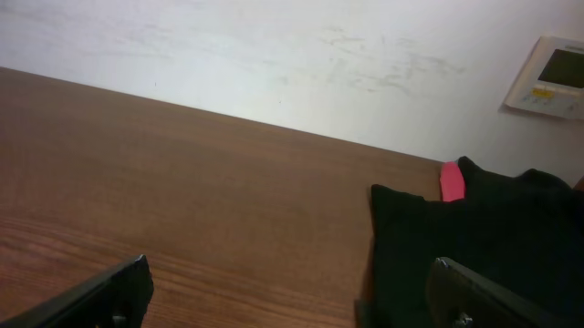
The off-center distance of the black cloth at (507, 230) from the gripper centerline is thirty centimetres right.
The gripper's remaining advance to be level with the black cloth at (507, 230) is twenty-six centimetres.
